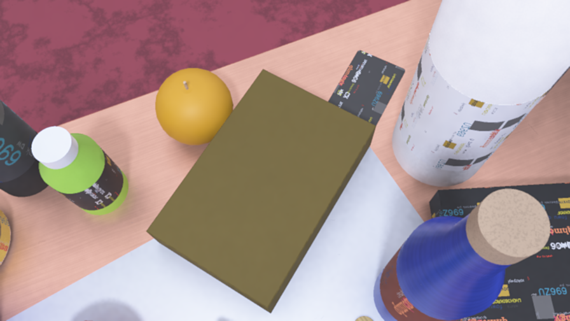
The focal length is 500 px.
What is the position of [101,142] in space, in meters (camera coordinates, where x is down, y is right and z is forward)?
(-0.018, -0.181, 0.493)

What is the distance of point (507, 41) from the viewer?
10.51 inches

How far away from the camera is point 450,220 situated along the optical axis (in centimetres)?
28.4

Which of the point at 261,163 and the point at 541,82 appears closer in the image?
the point at 541,82

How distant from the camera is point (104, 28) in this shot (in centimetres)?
144.6

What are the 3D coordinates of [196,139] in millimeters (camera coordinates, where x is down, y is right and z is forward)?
(-19, -80, 450)

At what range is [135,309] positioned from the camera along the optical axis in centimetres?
43.0

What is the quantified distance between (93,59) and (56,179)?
1.117 meters

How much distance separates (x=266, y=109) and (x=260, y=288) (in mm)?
158

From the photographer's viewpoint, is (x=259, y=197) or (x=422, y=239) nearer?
(x=422, y=239)

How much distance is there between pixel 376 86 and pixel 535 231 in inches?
12.32

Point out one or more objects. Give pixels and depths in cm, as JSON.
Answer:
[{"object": "card", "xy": [367, 86], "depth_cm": 50.6}, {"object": "box", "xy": [263, 188], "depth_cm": 42.4}, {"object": "bottle", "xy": [79, 170], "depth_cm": 39.3}]

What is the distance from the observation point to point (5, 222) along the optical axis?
0.452m

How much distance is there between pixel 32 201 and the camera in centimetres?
47.1

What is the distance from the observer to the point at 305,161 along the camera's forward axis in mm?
432

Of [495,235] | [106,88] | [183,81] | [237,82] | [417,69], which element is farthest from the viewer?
[106,88]

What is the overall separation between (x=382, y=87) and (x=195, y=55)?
98.5cm

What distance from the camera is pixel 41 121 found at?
4.383 ft
